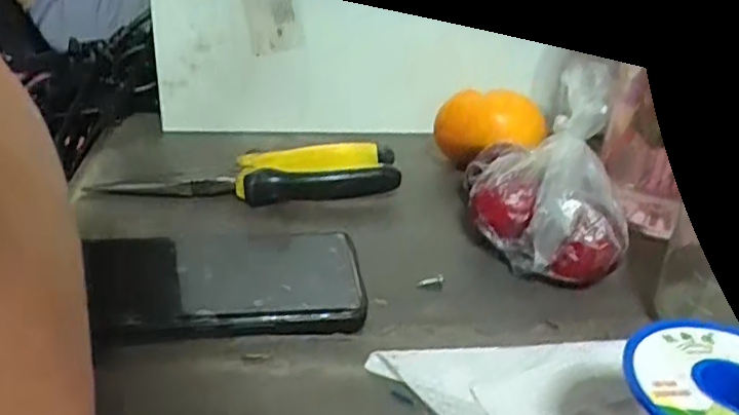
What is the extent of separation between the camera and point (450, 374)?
274 millimetres

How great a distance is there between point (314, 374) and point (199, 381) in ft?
0.16

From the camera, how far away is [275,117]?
606 mm

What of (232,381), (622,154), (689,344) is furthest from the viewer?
(622,154)

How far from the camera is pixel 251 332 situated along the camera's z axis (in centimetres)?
29.0

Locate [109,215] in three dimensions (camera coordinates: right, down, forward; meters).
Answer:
(-0.152, 0.004, 0.377)

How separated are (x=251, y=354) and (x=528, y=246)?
0.507 ft

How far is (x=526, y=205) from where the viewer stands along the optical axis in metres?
0.35

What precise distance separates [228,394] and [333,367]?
0.147 ft

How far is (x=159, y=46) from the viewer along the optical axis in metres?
0.46

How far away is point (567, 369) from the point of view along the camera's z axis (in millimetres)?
281

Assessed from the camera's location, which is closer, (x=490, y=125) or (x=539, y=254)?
(x=539, y=254)

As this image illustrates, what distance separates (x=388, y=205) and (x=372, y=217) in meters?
0.01

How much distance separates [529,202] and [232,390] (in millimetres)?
186

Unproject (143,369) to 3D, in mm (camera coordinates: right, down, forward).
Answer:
(-94, 67, 268)

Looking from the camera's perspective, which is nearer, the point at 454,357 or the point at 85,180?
the point at 454,357

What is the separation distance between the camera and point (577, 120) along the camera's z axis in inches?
14.85

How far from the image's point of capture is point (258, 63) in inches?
19.23

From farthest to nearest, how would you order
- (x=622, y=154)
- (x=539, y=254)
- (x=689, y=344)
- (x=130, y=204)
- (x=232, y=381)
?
(x=622, y=154) → (x=130, y=204) → (x=539, y=254) → (x=232, y=381) → (x=689, y=344)

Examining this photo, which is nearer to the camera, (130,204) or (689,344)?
(689,344)

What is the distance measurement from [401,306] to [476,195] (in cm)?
8.7

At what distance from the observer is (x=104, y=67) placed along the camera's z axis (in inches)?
20.10

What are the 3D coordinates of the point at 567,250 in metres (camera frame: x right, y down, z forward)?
(0.101, 0.022, 0.332)
